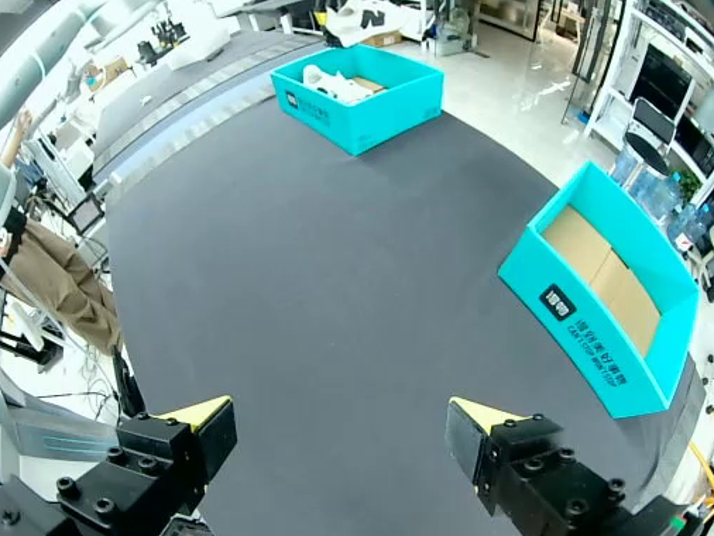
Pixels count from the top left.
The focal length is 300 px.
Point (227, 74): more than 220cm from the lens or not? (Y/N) N
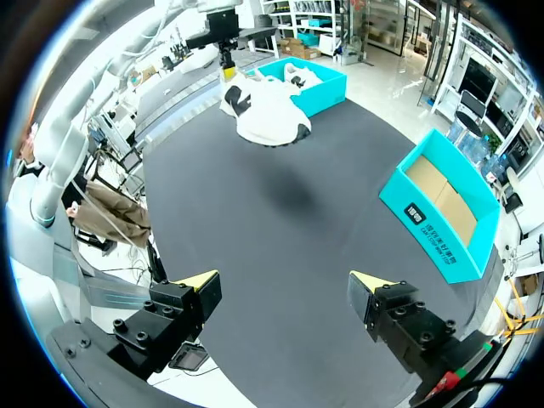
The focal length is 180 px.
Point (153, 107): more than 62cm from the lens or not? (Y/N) Y
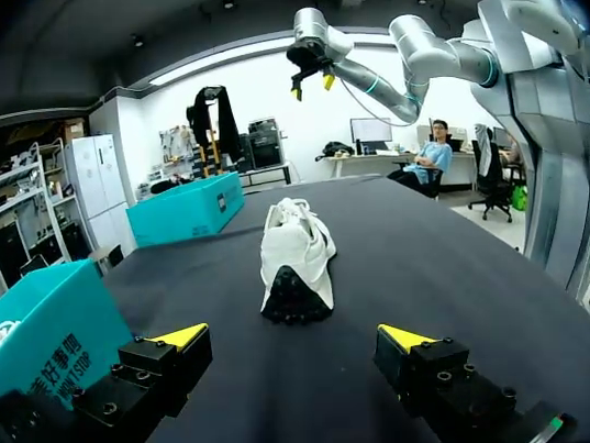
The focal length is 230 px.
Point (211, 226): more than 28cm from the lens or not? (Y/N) Y
